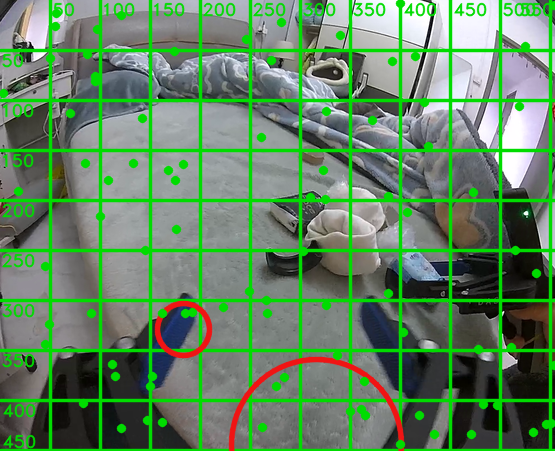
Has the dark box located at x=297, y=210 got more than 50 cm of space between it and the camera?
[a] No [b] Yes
[a] No
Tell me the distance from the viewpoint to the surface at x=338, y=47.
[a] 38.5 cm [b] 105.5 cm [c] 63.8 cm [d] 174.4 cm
[d] 174.4 cm
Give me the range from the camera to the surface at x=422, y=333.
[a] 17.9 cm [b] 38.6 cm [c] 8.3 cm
[a] 17.9 cm
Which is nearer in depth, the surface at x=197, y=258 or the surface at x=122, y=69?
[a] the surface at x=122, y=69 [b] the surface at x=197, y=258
[b] the surface at x=197, y=258
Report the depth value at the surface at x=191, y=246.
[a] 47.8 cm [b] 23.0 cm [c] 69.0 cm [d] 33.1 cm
[b] 23.0 cm
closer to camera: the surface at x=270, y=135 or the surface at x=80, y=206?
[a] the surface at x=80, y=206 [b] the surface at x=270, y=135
[a] the surface at x=80, y=206
